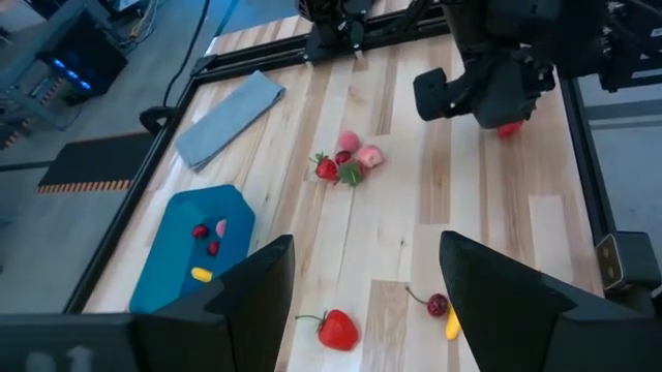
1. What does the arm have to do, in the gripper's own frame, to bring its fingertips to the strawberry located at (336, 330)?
left: 8 millimeters; down: 212 millimeters; forward: 192 millimeters
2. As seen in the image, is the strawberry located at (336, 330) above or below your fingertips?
below
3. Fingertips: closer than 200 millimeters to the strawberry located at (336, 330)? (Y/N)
N
